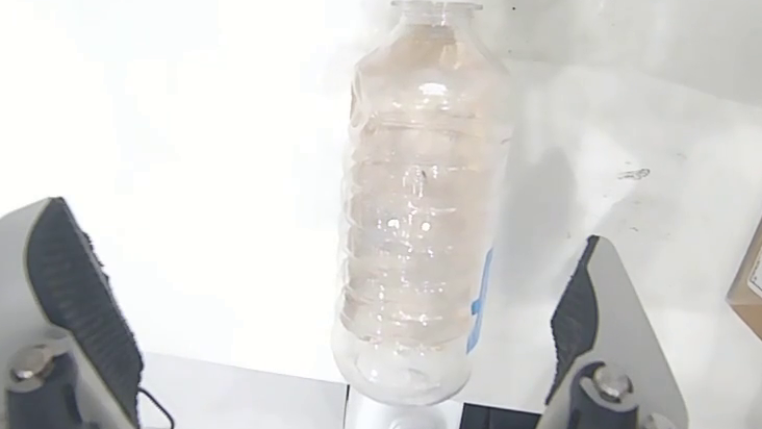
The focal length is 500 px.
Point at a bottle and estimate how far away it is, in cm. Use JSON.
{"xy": [430, 109], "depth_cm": 17.0}
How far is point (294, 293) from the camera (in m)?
0.27
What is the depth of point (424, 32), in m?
0.18
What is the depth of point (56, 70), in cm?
23.4
